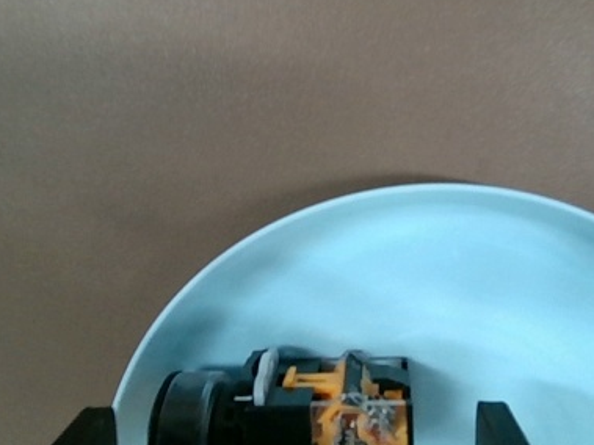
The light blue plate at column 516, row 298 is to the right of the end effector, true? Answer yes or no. yes
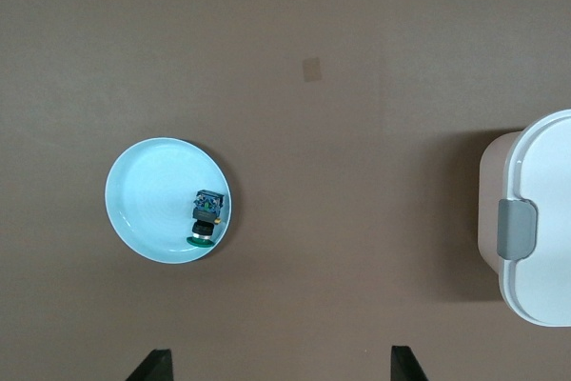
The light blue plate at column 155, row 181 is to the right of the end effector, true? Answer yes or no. no
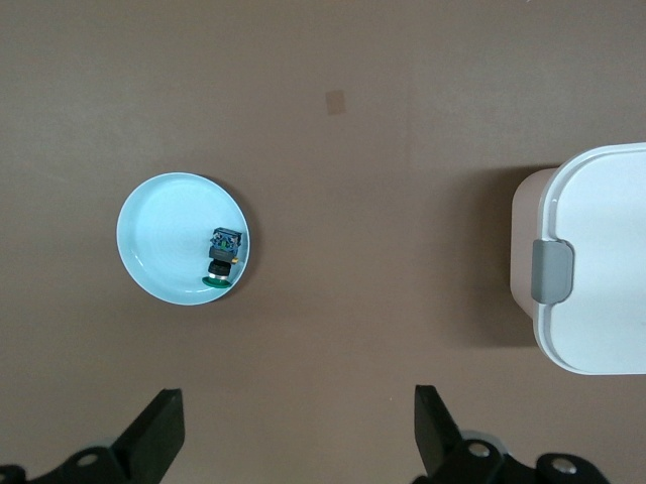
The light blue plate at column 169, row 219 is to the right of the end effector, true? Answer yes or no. no
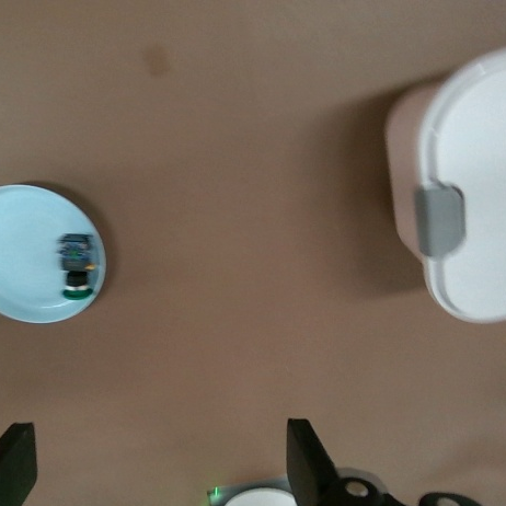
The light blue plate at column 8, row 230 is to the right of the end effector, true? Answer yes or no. no
